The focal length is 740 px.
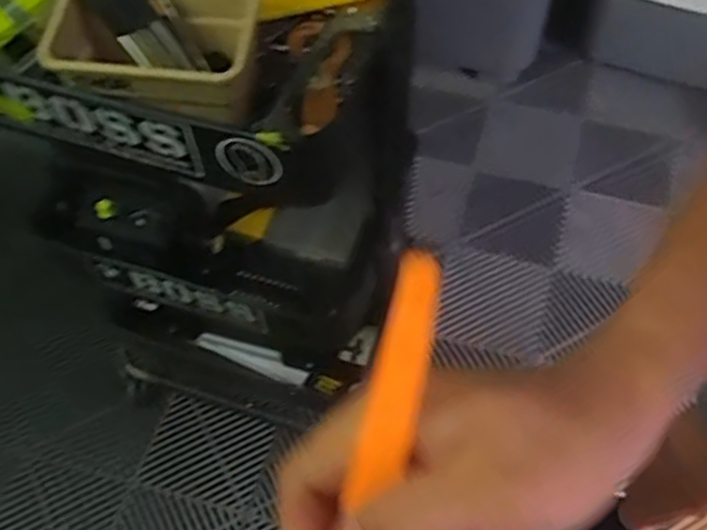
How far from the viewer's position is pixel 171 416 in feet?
3.999

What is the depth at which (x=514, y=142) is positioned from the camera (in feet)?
5.125

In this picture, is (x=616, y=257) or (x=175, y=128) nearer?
(x=175, y=128)

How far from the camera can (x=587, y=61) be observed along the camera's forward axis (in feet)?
5.458

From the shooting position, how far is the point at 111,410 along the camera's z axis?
1240mm

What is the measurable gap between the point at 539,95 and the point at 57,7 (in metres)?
1.182

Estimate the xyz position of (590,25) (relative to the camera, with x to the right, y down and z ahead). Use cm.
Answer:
(51.7, -51.1, 163.9)

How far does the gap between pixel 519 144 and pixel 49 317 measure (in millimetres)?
965

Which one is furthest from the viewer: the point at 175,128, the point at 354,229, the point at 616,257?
the point at 616,257

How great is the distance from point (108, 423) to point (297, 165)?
31.84 inches

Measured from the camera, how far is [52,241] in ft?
2.873

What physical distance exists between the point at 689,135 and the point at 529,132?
1.083ft

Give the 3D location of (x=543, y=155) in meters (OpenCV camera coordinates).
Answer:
(0.393, -0.218, 1.532)

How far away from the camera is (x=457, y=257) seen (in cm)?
141.6

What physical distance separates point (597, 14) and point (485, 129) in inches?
14.22

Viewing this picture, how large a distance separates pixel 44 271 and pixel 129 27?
0.678m

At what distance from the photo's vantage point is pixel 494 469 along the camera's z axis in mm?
227

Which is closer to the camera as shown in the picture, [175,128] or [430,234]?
[175,128]

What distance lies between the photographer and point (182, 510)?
116.3cm

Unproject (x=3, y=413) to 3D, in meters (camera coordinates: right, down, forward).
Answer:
(-0.626, 0.271, 1.335)

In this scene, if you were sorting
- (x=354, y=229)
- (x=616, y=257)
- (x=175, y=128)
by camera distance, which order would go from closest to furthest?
(x=175, y=128)
(x=354, y=229)
(x=616, y=257)

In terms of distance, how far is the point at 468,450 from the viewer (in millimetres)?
232

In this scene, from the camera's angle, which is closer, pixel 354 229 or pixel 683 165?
pixel 354 229
